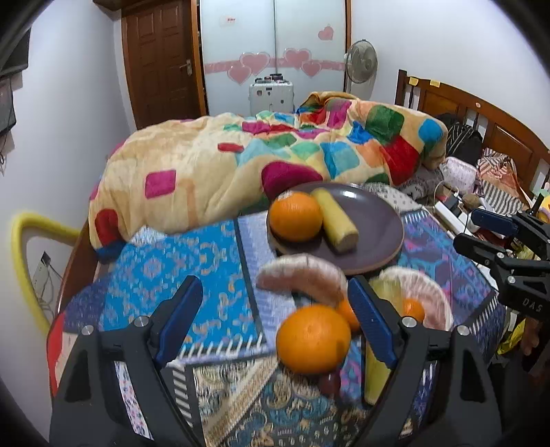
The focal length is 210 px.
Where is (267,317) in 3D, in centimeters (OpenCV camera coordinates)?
(-0.8, 9.8, 20.2)

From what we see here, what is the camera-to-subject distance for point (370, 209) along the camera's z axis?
0.31 metres

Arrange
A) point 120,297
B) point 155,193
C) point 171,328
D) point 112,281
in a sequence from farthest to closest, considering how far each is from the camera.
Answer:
point 155,193, point 112,281, point 120,297, point 171,328

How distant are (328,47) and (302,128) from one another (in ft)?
4.92

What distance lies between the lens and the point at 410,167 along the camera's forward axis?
0.56m

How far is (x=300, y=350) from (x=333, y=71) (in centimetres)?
235.6

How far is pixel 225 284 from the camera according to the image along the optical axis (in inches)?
9.33

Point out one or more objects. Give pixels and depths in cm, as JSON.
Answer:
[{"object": "small tangerine", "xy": [413, 309], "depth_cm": 16.0}, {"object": "brown plate", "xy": [378, 223], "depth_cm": 28.6}, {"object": "yellow cylinder", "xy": [335, 220], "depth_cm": 25.7}, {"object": "pale sweet potato", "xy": [303, 280], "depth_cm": 20.5}]

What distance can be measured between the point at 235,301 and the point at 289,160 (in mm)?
402

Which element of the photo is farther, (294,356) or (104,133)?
(104,133)

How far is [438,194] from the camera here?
0.67m

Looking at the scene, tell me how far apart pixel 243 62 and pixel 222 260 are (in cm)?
197.4

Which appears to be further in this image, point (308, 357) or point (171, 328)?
point (308, 357)

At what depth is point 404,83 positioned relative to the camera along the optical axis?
3.794 ft

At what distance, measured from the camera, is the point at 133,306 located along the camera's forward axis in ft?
0.68

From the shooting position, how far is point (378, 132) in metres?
0.66

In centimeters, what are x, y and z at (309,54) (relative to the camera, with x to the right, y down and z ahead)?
(33.4, -163.3, 157.3)

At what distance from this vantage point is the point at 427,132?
1.659 ft
